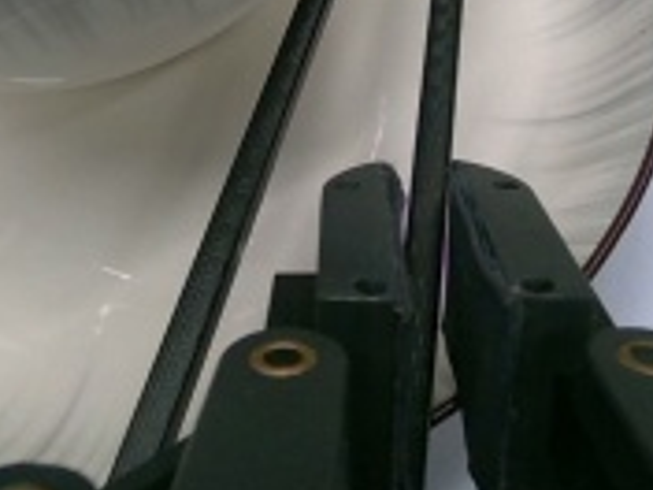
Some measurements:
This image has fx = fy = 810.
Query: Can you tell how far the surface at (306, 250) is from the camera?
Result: 5.4 in.
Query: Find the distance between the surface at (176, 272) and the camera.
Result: 5.6 in.
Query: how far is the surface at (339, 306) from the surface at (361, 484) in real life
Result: 0.7 in.
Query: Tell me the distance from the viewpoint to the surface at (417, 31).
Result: 6.1 in.
